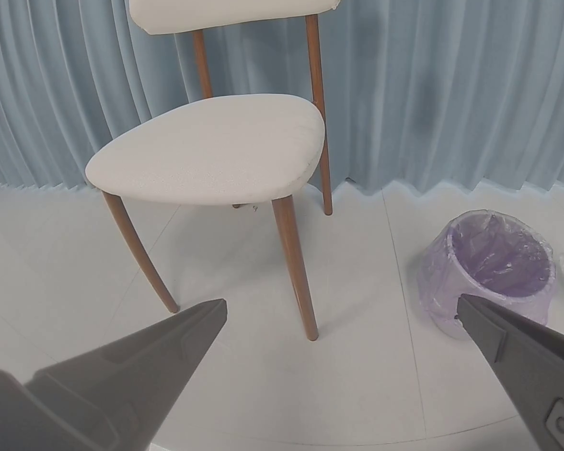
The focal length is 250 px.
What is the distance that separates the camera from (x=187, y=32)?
549 mm

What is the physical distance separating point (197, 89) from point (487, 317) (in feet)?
2.640

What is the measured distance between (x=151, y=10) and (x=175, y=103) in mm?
360

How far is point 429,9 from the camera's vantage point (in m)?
0.426

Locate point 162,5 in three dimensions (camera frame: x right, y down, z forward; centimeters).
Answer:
(-29.0, -45.0, 39.5)

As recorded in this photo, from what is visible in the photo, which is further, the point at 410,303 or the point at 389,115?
the point at 389,115

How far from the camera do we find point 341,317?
58.7cm

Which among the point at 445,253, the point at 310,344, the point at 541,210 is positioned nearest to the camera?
the point at 445,253

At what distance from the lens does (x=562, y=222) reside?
0.577m

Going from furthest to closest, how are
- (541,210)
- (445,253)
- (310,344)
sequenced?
1. (541,210)
2. (310,344)
3. (445,253)

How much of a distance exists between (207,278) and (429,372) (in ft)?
2.007

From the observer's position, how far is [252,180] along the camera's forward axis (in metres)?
0.278

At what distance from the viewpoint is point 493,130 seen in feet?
1.891

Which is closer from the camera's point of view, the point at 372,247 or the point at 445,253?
the point at 445,253

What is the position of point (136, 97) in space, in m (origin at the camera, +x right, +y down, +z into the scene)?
(-0.509, -0.399, 0.726)

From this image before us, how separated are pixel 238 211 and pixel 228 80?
451 millimetres

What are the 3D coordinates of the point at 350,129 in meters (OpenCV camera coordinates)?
(0.227, -0.325, 0.775)

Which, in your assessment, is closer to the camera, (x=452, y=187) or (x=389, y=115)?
(x=389, y=115)

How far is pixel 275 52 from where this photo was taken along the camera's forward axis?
2.027ft

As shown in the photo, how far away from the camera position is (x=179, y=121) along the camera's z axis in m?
0.445

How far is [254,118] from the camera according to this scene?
402 millimetres

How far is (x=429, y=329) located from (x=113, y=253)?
1001mm

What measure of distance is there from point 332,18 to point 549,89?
75.9 cm
